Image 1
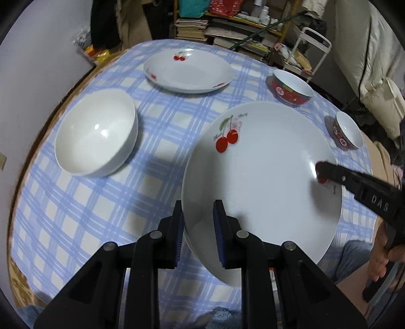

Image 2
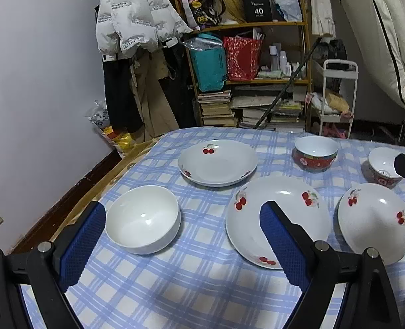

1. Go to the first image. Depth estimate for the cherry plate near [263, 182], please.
149 millimeters
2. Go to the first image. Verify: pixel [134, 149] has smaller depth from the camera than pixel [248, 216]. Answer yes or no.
no
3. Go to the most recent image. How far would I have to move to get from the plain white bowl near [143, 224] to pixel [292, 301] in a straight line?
296 millimeters
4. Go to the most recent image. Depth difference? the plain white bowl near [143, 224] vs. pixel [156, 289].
103 millimeters
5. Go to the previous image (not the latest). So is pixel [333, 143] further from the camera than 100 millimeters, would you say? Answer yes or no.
yes
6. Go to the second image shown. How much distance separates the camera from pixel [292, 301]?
221 millimeters
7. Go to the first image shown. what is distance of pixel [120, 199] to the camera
192 millimeters
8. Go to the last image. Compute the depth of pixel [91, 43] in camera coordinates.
1005 millimeters
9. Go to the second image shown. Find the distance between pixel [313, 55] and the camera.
860 millimeters
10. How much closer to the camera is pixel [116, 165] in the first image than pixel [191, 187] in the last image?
275 millimeters
